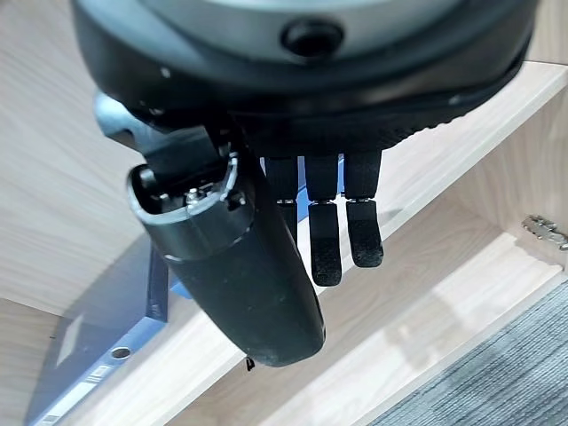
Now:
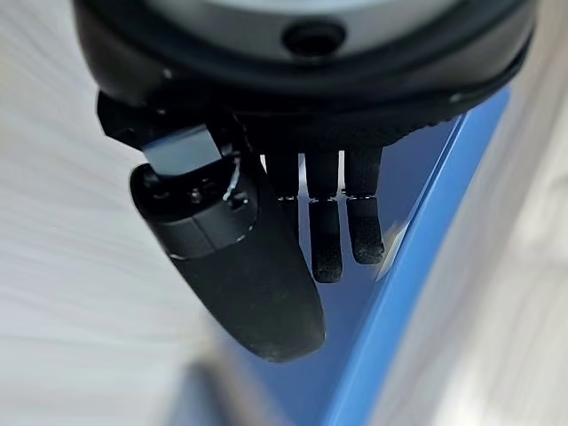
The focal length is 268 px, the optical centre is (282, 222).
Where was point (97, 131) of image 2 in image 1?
hidden
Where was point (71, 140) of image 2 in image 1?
hidden
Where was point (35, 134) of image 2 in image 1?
hidden
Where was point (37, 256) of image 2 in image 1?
[97, 136]
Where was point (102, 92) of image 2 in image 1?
on the gripper
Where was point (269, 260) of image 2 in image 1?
on the gripper
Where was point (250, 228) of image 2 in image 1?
on the gripper
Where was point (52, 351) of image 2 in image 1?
[95, 190]
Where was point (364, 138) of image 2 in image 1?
on the gripper
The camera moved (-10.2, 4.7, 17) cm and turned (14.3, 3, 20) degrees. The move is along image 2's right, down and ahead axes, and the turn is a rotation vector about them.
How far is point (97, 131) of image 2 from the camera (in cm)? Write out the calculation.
In image 1: hidden, so can't triangulate
Depth ≈ 24.1 cm
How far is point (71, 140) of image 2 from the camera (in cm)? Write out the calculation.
In image 1: hidden, so can't triangulate
Depth ≈ 23.4 cm
